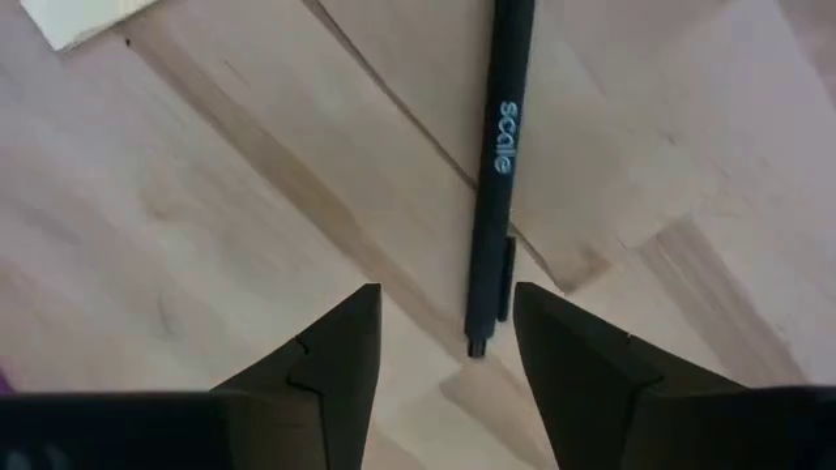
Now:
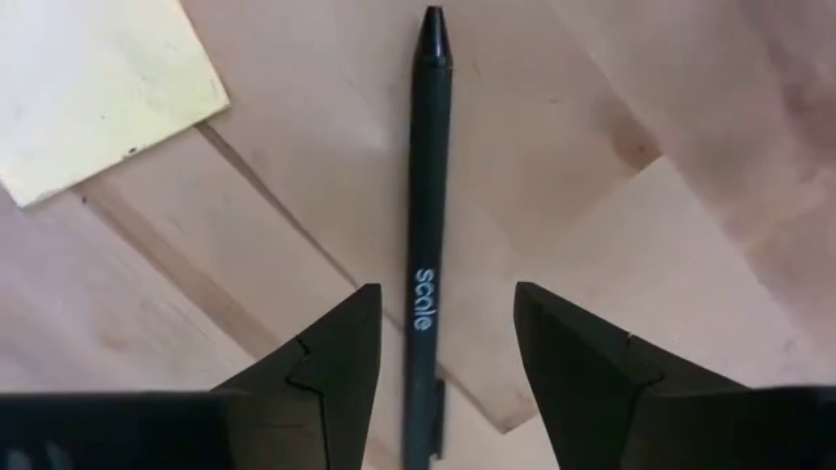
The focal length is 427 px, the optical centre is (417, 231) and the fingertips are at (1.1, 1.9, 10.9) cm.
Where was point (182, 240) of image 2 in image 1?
[239, 89]
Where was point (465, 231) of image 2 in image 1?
[548, 67]
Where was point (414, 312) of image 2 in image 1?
[495, 151]
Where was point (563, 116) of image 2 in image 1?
out of view
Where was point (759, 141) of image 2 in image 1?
out of view
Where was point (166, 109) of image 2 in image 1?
out of view
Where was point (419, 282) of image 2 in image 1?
[503, 116]
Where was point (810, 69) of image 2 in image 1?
out of view
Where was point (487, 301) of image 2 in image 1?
[565, 151]
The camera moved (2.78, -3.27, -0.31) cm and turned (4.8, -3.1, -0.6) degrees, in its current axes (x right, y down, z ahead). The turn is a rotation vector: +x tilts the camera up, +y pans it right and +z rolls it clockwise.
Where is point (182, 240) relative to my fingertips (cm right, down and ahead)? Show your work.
Same point in image 1: (239, 89)
Lens distortion: small
Without the rotation = (239, 89) rotated by (-4.8, 3.1, 0.6) degrees = (271, 129)
Disparity in y = 129 - 240 = -111 px
Pixels from centre = 129 - 231 = -102 px
Depth = (focal length · move down - pixels from centre · move ahead) / disparity = (427 · (-3.27) - (-102) · (-0.31)) / (-111) = (-1396.29 - 31.62) / (-111) = -1427.91 / (-111) = 12.9 cm
Right of the camera = (x - centre x) · depth / focal length = (182 - 417) · 12.9 / 427 = -7.1 cm
Down from the camera = (y - centre y) · depth / focal length = (240 - 231) · 12.9 / 427 = 0.3 cm
From the fingertips = (right, down, depth) - fingertips = (-7.1, 0.3, 12.9) - (1.1, 1.9, 10.9) = (-8.2, -1.6, 2.0) cm
Between the fingers? no
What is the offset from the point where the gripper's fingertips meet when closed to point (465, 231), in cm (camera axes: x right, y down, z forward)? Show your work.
Same point in image 1: (548, 67)
Lens distortion: small
Without the rotation = (548, 67) rotated by (-4.8, 3.1, 0.6) degrees = (571, 106)
Disparity in y = 106 - 231 = -125 px
Pixels from centre = 106 - 231 = -125 px
Depth = (focal length · move down - pixels from centre · move ahead) / disparity = (427 · (-3.27) - (-125) · (-0.31)) / (-125) = (-1396.29 - 38.75) / (-125) = -1435.04 / (-125) = 11.5 cm
Right of the camera = (x - centre x) · depth / focal length = (465 - 417) · 11.5 / 427 = 1.3 cm
Down from the camera = (y - centre y) · depth / focal length = (231 - 231) · 11.5 / 427 = 0.0 cm
From the fingertips = (right, down, depth) - fingertips = (1.3, 0.0, 11.5) - (1.1, 1.9, 10.9) = (0.2, -1.9, 0.6) cm
Between the fingers? maybe
